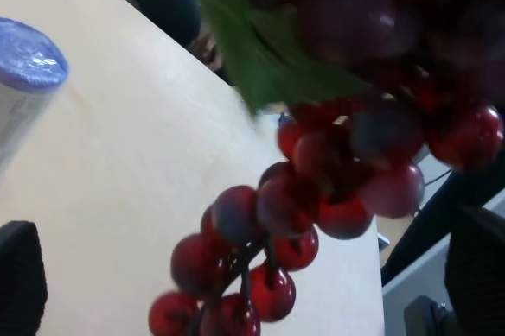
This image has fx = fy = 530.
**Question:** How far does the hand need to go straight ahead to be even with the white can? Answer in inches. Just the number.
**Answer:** 7

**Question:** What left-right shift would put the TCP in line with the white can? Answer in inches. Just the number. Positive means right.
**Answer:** -5

